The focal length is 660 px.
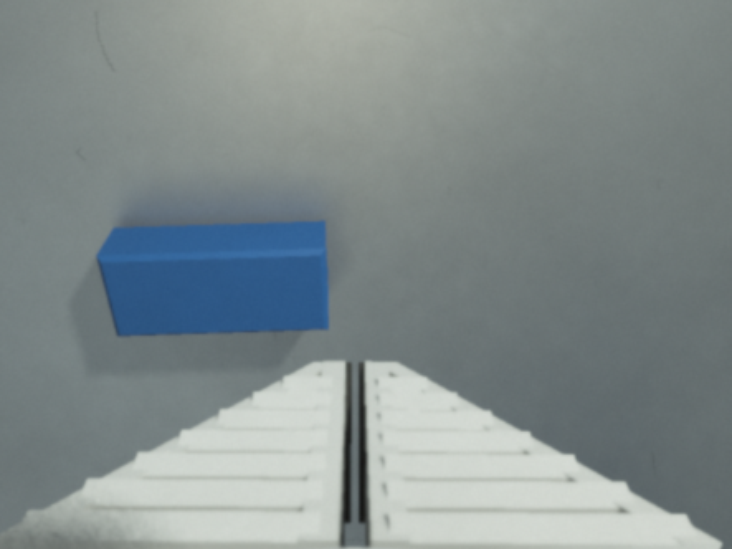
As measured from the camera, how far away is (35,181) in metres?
0.16

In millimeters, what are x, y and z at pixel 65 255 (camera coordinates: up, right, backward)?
(5, -76, -166)

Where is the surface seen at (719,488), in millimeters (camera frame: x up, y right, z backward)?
(-71, 118, -220)

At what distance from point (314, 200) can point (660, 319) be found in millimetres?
101

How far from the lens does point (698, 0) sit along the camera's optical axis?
0.477ft

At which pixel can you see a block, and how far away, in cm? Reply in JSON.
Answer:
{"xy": [217, 278], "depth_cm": 15.2}

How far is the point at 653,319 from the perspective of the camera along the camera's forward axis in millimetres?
185

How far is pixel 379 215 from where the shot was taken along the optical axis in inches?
6.51

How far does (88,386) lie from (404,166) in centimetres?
10.9

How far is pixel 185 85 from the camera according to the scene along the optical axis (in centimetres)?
14.8

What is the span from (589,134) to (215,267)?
0.09 metres

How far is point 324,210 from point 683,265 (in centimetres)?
9.5

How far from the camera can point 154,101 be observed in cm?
14.9

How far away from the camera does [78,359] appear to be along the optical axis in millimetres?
182

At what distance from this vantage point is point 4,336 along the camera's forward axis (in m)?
0.18
